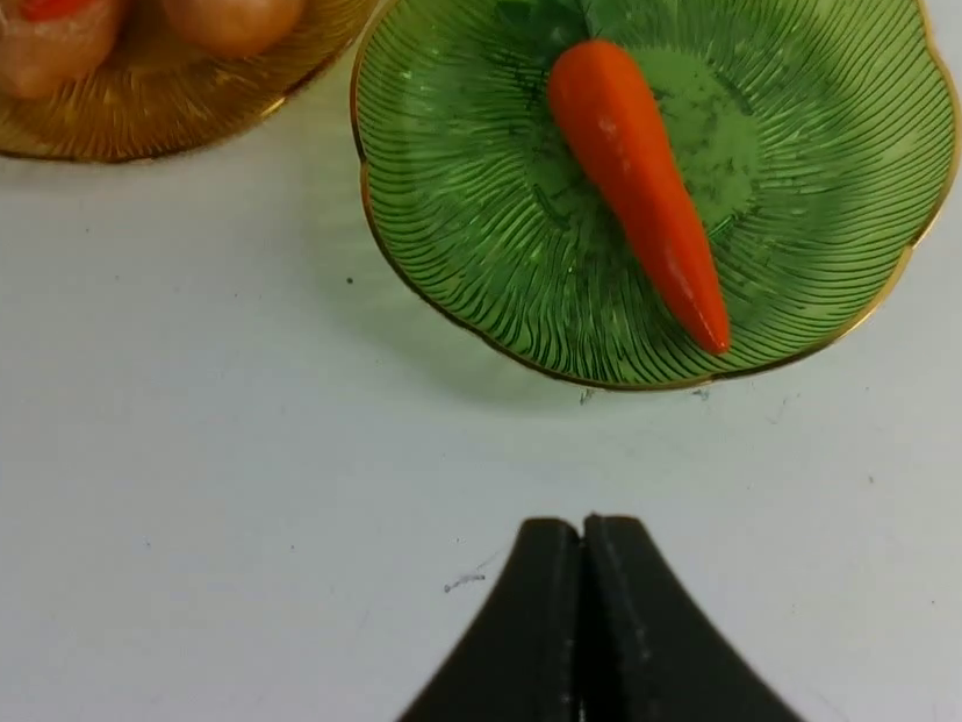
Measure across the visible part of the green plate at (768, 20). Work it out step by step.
Real size: about 23.6 cm
Edge pixels: (354, 137), (959, 137)
Size in the image = 959 - 354 = 605 px
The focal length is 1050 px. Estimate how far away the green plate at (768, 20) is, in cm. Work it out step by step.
Distance from the camera = focal length * real size / size in the image = 1050 * 23.6 / 605 = 41.0 cm
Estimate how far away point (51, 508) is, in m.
0.407
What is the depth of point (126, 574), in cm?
40.1
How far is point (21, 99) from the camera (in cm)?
43.0
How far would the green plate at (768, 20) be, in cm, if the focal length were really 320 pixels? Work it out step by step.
Distance from the camera = focal length * real size / size in the image = 320 * 23.6 / 605 = 12.5 cm
